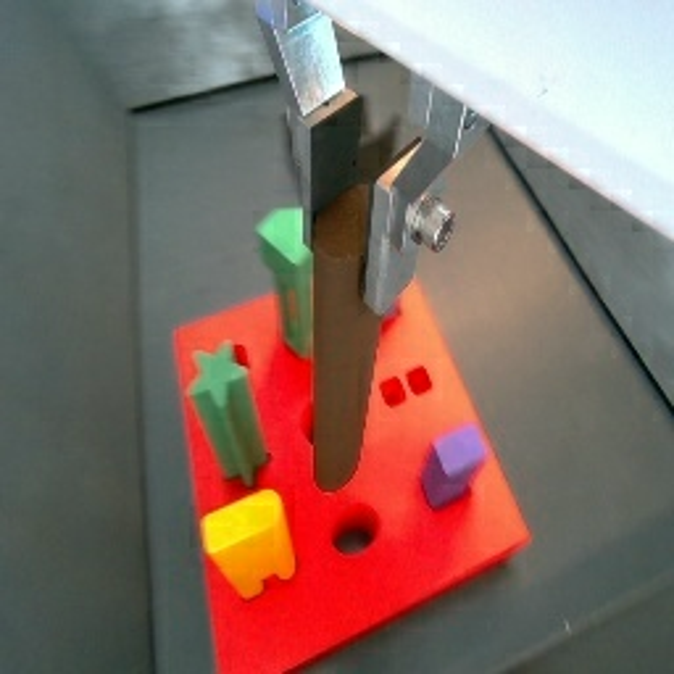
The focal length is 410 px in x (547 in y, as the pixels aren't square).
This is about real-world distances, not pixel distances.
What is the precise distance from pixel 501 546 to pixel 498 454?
9.4 centimetres

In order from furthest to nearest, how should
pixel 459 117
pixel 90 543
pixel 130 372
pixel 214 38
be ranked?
pixel 214 38 → pixel 130 372 → pixel 90 543 → pixel 459 117

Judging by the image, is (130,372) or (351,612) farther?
(130,372)

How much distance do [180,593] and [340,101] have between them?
0.312 meters

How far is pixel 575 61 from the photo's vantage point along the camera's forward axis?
0.062 meters

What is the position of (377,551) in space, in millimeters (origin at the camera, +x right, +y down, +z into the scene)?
(35, 115, 298)

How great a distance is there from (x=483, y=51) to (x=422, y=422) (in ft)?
0.956

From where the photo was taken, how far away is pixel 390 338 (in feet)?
1.235

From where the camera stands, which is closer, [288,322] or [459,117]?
[459,117]

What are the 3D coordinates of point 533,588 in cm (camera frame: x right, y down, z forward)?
(16.5, 15.1, 33.1)

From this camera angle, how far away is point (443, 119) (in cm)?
9.7

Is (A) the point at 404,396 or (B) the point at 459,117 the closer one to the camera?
(B) the point at 459,117

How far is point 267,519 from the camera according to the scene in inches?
8.17

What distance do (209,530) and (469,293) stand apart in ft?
1.163

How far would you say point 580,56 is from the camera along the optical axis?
0.203 ft

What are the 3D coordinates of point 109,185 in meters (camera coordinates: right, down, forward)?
(-0.268, -0.142, 0.499)

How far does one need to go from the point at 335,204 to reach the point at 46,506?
0.285m

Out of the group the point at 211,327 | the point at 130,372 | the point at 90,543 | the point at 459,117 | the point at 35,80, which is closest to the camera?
the point at 459,117

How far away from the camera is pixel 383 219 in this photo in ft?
0.382

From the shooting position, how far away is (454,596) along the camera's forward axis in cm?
32.8

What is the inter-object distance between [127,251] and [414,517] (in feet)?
1.264

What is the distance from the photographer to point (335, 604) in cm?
28.3

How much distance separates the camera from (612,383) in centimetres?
41.2
